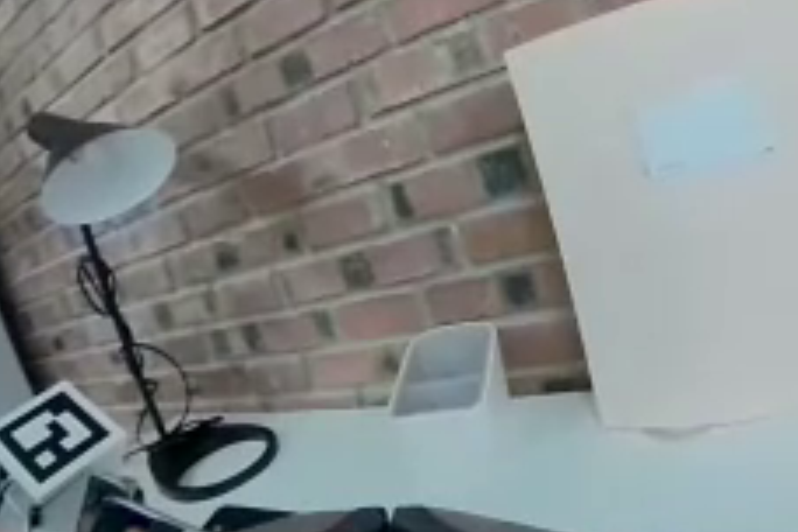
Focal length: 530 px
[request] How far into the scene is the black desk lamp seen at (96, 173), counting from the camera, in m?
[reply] 0.464 metres
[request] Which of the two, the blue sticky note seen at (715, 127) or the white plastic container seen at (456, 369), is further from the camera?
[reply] The white plastic container
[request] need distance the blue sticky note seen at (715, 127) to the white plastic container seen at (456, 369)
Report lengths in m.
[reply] 0.337 metres
